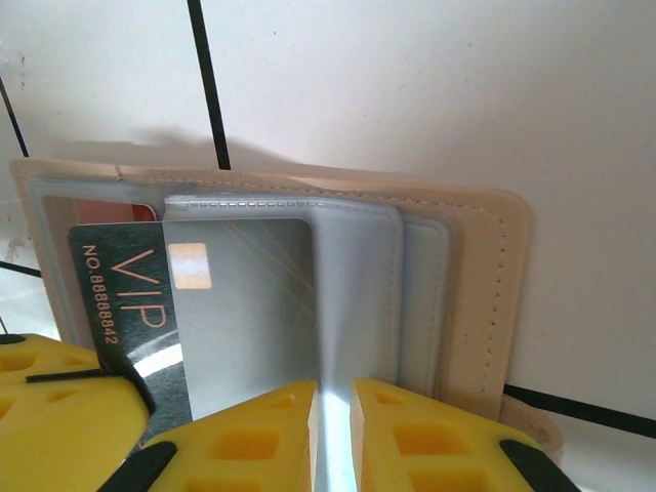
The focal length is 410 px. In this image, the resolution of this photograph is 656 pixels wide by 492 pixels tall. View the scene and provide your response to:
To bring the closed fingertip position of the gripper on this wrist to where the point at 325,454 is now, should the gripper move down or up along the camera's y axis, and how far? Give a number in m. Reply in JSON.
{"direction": "down", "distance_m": 0.018}

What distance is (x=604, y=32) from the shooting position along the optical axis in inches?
2.15

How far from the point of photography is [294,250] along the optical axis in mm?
85

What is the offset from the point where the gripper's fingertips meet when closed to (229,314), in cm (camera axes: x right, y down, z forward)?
(-2.5, -1.9, 0.3)

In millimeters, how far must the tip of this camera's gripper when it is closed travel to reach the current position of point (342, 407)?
4

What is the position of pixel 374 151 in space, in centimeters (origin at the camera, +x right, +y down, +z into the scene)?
(0.9, -1.9, 7.8)

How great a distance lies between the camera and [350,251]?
7.9 cm

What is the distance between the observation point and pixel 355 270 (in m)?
0.080

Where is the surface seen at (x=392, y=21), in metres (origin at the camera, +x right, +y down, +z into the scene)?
(0.011, -0.039, 0.068)

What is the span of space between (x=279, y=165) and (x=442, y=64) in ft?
0.131

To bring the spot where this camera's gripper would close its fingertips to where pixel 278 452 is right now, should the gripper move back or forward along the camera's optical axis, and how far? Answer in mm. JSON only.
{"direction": "back", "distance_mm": 32}

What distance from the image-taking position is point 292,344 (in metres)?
0.094

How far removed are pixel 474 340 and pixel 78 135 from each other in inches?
5.06

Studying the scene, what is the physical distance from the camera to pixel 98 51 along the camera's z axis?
0.353 ft

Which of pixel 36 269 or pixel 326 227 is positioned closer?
pixel 326 227

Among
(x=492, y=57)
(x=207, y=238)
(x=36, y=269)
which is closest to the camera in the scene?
(x=492, y=57)

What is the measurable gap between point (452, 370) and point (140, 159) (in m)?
0.098

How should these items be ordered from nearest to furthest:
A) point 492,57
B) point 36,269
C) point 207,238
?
point 492,57 → point 207,238 → point 36,269

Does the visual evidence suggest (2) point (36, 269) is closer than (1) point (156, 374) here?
No

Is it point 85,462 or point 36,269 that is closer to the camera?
point 85,462

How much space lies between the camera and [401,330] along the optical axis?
83 mm

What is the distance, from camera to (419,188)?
0.075m

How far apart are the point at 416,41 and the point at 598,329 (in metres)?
0.058

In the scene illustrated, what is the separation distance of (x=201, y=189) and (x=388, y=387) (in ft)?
0.215

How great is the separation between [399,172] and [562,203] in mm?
28

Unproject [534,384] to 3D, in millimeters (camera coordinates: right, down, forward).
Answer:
(40, 26, 78)

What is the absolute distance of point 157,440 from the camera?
2.57 inches
